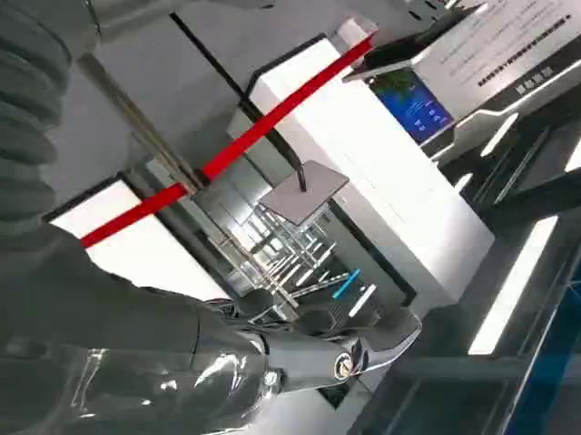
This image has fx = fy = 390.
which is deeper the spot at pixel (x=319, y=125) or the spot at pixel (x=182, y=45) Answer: The spot at pixel (x=319, y=125)
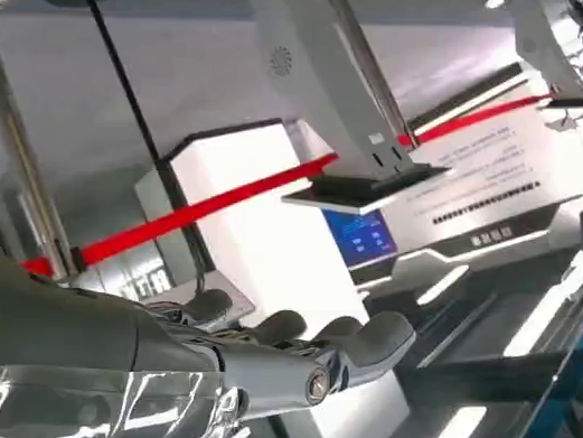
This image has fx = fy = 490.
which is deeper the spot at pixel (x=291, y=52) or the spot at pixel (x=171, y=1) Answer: The spot at pixel (x=171, y=1)
